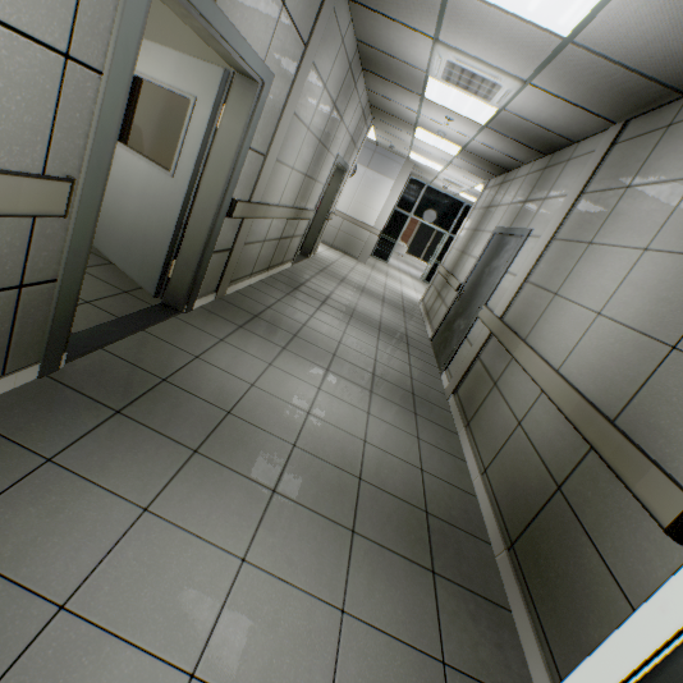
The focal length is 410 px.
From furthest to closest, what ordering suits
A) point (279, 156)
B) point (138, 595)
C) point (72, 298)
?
point (279, 156) → point (72, 298) → point (138, 595)

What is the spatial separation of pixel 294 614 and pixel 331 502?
771 mm

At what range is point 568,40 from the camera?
3246mm

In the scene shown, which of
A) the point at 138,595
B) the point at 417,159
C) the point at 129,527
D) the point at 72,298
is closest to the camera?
the point at 138,595

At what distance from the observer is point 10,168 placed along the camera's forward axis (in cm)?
153

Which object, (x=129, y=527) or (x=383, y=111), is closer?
(x=129, y=527)

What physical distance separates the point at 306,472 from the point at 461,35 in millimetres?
4088

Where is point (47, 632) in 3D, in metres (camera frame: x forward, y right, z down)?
(1.26, -0.95, 0.94)

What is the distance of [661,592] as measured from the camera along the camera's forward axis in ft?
5.35

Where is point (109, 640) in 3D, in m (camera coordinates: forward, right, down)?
(1.32, -0.78, 1.00)

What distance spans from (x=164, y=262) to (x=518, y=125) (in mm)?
4767

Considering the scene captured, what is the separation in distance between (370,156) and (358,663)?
505 inches

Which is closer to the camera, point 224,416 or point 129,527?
point 129,527

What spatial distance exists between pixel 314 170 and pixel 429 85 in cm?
190

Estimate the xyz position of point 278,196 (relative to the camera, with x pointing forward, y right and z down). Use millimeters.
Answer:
(5069, -803, -1804)

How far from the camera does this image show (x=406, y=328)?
7602 mm

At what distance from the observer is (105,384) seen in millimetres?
2438

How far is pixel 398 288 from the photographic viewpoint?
11.8 m

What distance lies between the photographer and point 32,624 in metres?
1.26

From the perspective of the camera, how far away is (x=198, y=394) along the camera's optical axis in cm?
279

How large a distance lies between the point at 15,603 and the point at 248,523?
950 millimetres

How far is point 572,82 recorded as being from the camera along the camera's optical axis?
3.80 meters

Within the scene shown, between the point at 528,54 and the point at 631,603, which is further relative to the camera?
the point at 528,54
